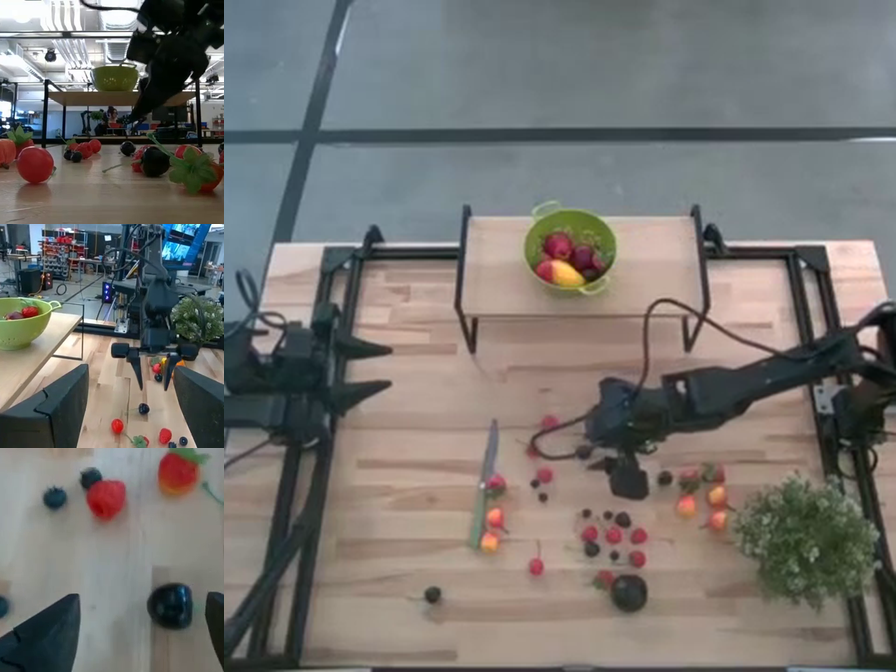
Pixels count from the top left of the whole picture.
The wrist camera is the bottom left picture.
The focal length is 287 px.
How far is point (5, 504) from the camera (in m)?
0.195
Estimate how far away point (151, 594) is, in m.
0.156
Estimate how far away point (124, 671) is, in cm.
15.8
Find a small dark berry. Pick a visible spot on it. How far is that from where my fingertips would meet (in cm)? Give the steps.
Where the fingertips would meet: pixel (150, 610), depth ~ 10.9 cm
Small dark berry: pixel (170, 605), depth ~ 14.9 cm
Forward = object depth - fingertip depth = 14.9 - 10.9 = 4.0 cm
Right of the fingertips ~ 1.4 cm
Down from the fingertips ~ 0.4 cm
Distance = sqrt(forward**2 + right**2 + down**2) = sqrt(4.0**2 + 1.4**2 + 0.4**2) = 4.3 cm
